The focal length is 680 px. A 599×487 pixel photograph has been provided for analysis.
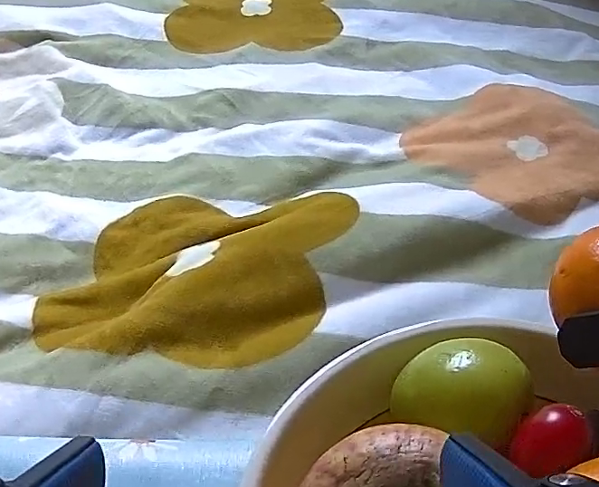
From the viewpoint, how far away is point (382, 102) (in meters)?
0.826

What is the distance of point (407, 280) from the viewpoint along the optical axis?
59.8 cm

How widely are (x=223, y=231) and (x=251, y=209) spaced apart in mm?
48

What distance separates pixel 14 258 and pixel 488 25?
2.524 ft

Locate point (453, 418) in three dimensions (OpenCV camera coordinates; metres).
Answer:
(0.055, 0.062, 0.231)

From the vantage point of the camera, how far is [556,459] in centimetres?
20.8

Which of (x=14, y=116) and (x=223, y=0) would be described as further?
(x=223, y=0)

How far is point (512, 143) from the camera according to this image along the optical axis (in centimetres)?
76.3

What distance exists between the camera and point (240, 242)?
0.608 meters

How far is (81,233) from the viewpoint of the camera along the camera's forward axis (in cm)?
66.1

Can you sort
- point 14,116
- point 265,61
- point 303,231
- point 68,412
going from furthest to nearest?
point 265,61, point 14,116, point 303,231, point 68,412

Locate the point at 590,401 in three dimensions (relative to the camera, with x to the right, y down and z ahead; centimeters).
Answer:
(12.6, 6.6, 26.6)

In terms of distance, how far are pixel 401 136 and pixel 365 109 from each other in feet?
0.210

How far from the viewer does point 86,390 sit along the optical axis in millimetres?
492

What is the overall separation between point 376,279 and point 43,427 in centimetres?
30.6

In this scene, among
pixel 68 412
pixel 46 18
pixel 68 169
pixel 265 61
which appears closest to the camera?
pixel 68 412

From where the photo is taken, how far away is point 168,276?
0.590 metres

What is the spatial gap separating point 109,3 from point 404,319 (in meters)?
0.748

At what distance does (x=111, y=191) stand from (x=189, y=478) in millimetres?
498

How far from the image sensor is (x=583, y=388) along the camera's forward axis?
269 millimetres

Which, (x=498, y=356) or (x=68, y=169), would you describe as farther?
(x=68, y=169)

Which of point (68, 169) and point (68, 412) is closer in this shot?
point (68, 412)

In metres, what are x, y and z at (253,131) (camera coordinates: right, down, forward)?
(-0.053, -0.130, 0.778)
